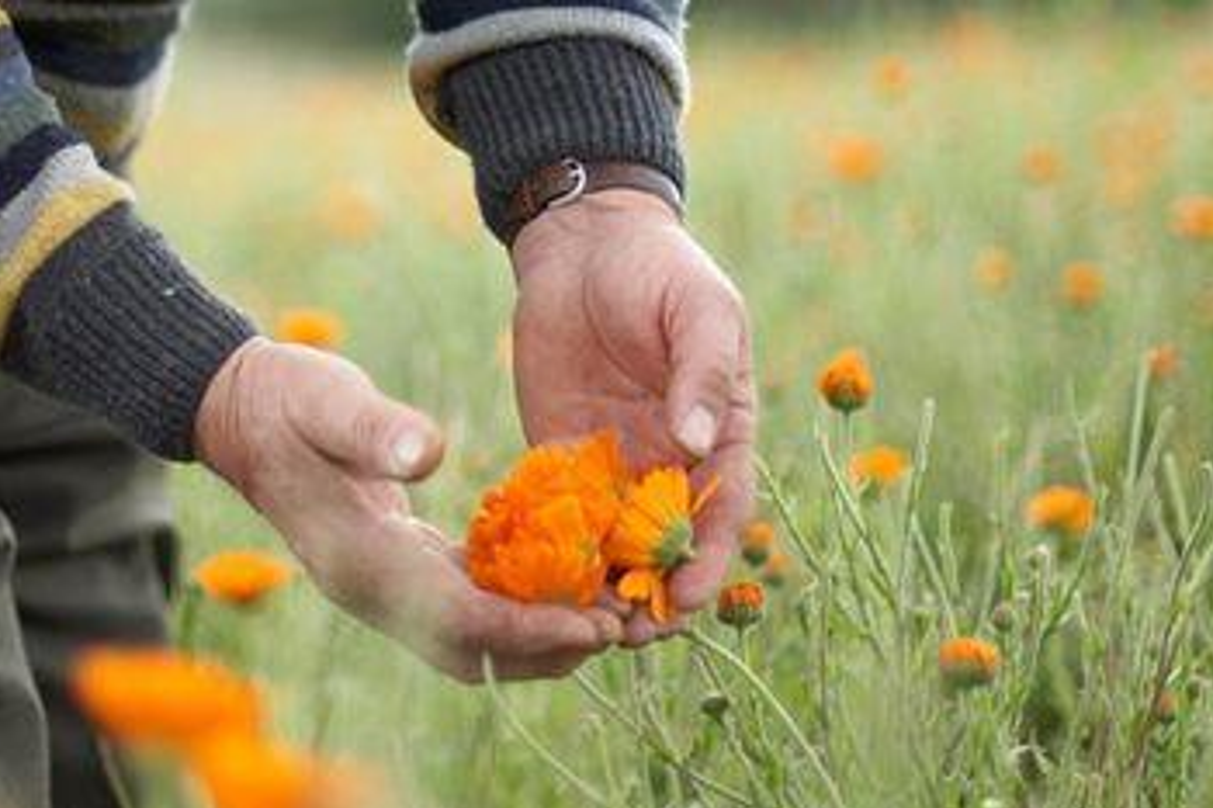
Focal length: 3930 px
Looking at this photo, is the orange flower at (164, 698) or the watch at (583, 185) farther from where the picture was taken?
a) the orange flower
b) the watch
b) the watch

